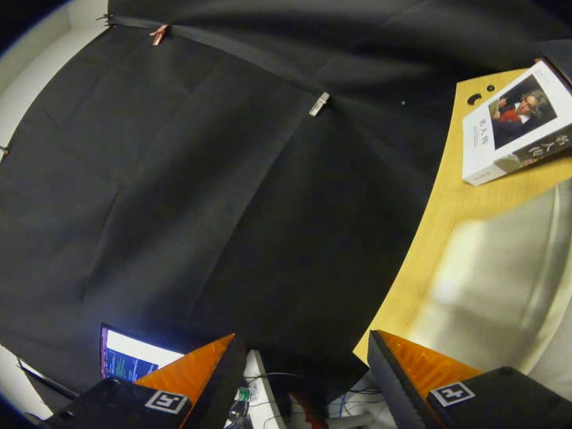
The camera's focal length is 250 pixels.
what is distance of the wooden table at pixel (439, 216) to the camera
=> approx. 44.1 centimeters
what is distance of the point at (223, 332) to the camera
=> approx. 72.5 centimeters
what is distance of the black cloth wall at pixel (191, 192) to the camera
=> approx. 71.7 centimeters
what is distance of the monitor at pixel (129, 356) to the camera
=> approx. 54.8 centimeters
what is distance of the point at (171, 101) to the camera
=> approx. 70.7 centimeters
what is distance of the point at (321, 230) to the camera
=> approx. 79.9 centimeters
